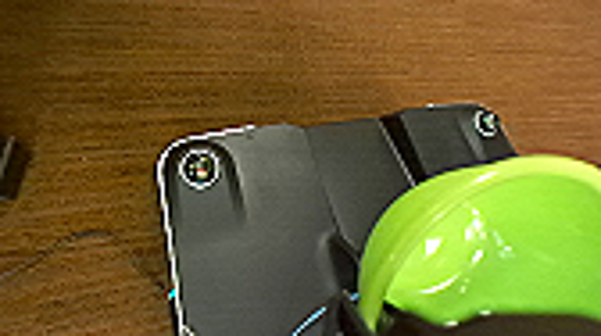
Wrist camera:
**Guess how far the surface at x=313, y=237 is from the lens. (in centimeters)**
The depth is 46.7 cm.

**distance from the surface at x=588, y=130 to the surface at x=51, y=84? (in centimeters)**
Somewhere around 149.7 cm.

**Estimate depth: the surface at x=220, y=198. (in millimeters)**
Somewhere near 460 mm.

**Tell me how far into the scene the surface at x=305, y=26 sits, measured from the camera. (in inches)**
Maybe 33.7 in.

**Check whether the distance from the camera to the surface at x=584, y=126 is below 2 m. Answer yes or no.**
Yes.

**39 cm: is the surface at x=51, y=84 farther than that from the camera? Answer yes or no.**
Yes.

